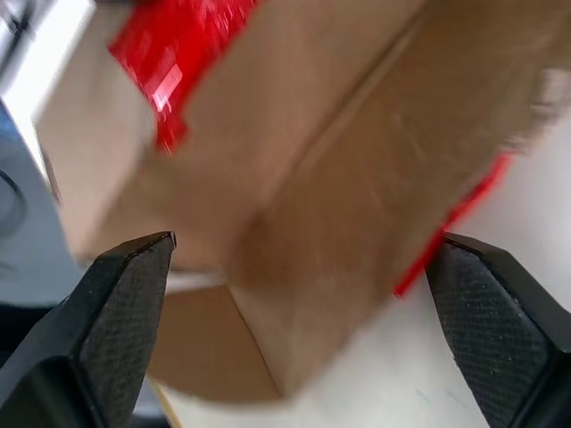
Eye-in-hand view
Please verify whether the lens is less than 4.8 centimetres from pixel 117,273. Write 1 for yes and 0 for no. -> 0
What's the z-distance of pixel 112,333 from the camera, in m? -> roughly 0.064 metres
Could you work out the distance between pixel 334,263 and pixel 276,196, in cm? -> roughly 3.9 centimetres
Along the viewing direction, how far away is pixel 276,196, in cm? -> roughly 13.1 centimetres
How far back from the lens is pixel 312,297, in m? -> roughly 0.105 metres
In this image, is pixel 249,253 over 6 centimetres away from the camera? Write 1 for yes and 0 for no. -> 1
